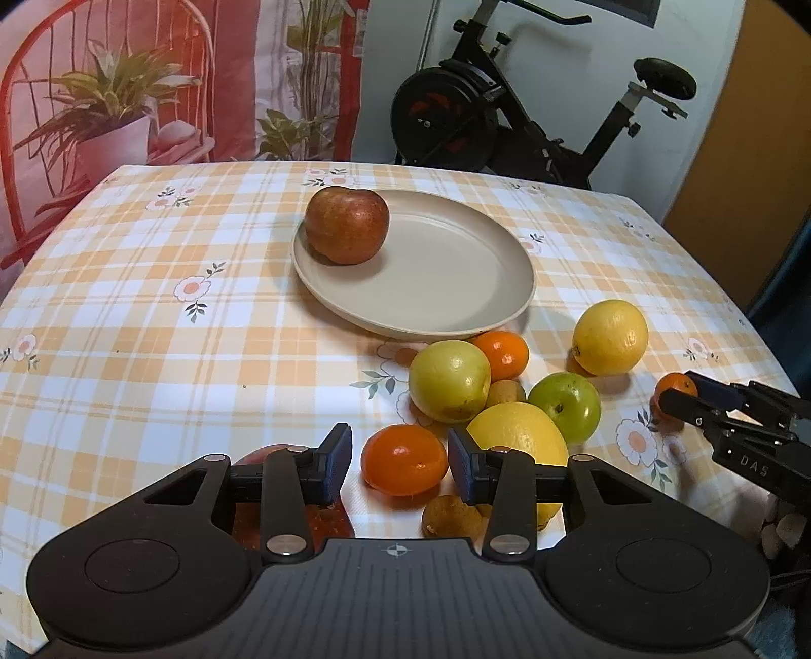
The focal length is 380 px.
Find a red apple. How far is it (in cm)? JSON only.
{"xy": [344, 220], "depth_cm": 26.1}
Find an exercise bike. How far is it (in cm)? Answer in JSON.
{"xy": [446, 108], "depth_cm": 119.9}
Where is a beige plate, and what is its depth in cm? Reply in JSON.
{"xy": [449, 273], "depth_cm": 31.3}
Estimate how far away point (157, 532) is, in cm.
5.6
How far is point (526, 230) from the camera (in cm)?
40.1
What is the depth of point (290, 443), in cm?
20.0
